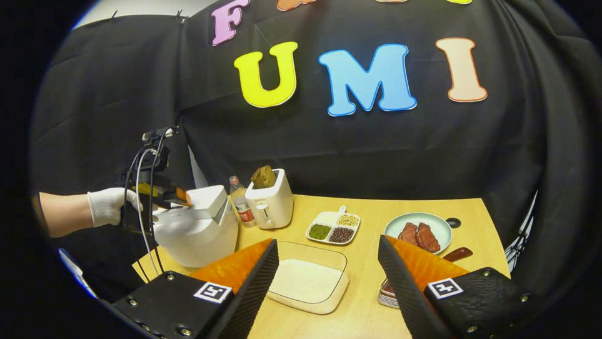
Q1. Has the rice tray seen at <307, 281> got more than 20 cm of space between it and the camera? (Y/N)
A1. Y

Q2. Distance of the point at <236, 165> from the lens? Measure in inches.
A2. About 42.4 in

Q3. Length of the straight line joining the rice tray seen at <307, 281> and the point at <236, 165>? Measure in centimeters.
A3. About 81.6 cm

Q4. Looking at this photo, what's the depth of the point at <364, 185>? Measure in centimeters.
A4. About 84.6 cm

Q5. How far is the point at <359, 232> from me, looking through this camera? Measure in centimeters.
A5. About 58.4 cm

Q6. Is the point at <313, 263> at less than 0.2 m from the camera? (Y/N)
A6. N

